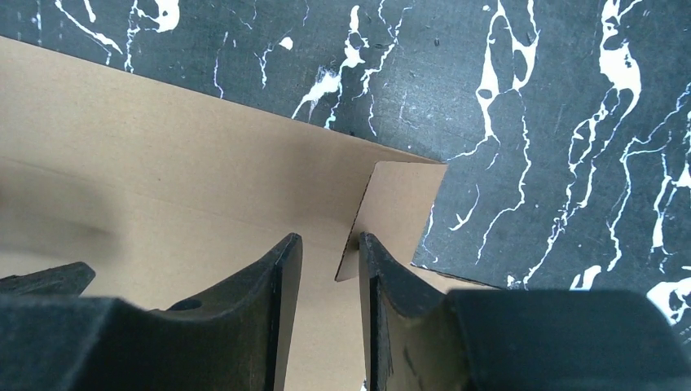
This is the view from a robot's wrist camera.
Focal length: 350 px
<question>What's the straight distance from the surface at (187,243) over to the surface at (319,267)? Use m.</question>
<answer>It comes to 0.07 metres.</answer>
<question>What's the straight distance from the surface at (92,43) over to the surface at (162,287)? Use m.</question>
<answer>It comes to 0.13 metres.</answer>
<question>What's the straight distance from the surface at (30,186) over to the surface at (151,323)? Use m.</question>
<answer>It comes to 0.20 metres.</answer>
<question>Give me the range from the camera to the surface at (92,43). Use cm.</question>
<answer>Approximately 16 centimetres.</answer>
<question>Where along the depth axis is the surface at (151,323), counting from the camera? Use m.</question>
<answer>That's 0.04 metres.</answer>
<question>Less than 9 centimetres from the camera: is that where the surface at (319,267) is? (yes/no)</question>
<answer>no</answer>
